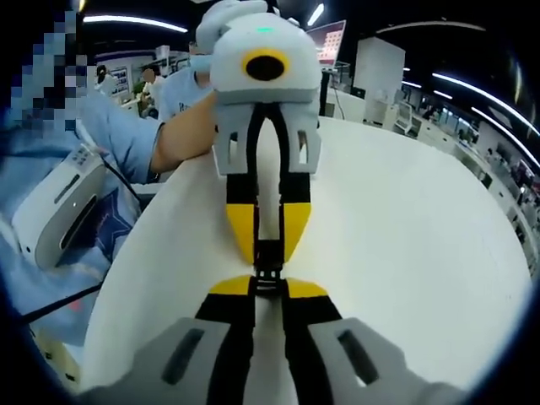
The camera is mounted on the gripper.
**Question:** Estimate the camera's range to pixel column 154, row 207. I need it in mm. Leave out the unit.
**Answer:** 187

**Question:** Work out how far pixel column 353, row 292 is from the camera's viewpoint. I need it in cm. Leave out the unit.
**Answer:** 12.4

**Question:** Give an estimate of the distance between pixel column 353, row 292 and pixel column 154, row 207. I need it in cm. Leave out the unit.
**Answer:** 23.2

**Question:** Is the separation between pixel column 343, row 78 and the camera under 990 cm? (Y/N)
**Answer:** Y

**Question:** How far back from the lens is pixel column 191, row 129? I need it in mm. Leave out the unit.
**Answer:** 240

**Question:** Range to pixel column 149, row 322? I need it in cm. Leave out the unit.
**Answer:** 9.1

